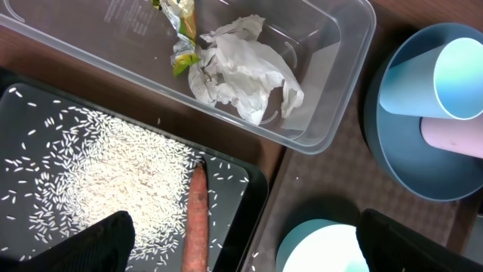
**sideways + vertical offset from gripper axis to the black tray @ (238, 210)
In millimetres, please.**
Left 5 mm; down 124 mm.

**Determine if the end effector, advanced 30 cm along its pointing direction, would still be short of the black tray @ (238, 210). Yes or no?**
No.

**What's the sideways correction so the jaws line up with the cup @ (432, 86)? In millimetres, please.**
Right 179 mm.

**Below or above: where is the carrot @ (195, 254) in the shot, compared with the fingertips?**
Below.

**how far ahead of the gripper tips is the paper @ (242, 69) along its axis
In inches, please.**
Approx. 5.8 in.

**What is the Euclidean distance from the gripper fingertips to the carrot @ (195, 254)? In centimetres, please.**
Approx. 17.8 cm.

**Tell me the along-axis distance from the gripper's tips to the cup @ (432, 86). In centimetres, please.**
Approx. 15.7 cm.

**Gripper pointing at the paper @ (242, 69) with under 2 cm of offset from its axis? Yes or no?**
No.

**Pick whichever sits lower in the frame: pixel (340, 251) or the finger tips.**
Pixel (340, 251).

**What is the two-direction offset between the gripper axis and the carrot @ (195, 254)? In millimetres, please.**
Left 48 mm; down 141 mm.

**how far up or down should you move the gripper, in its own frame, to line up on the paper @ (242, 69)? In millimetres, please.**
Up 31 mm.

